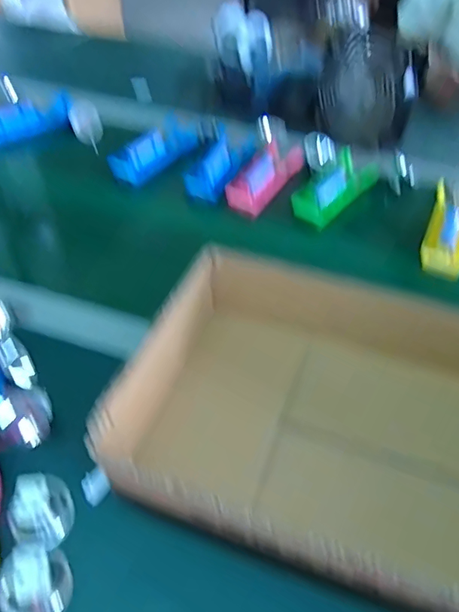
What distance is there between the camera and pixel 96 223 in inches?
68.28

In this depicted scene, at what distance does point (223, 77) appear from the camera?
826 mm

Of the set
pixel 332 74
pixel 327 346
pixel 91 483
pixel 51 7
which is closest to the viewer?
pixel 91 483

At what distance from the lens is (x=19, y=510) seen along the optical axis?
13.04 inches

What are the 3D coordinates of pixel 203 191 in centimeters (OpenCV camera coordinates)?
(-3.5, -15.6, 65.3)

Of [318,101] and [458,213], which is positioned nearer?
[458,213]

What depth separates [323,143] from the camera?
2.266ft

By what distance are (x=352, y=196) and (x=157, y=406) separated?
41.3 centimetres

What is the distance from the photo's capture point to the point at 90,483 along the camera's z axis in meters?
0.37

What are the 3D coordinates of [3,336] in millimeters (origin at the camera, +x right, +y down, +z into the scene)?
(-197, 27, 418)

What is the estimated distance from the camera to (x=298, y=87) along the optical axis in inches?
31.06

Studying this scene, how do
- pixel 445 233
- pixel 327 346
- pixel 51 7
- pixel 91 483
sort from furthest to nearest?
pixel 51 7 → pixel 445 233 → pixel 327 346 → pixel 91 483

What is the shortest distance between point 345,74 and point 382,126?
9.7cm

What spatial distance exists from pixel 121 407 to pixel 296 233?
0.38m

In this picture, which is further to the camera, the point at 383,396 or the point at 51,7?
the point at 51,7

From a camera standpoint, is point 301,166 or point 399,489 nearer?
point 399,489

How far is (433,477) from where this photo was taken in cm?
39.3

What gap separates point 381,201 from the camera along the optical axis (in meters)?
0.71

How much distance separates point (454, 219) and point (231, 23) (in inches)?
18.56

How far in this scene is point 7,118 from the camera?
73.9 cm

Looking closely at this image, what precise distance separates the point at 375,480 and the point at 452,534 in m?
0.07

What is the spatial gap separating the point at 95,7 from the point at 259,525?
274.3 centimetres

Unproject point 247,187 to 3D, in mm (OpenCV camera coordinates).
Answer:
(24, -157, 635)
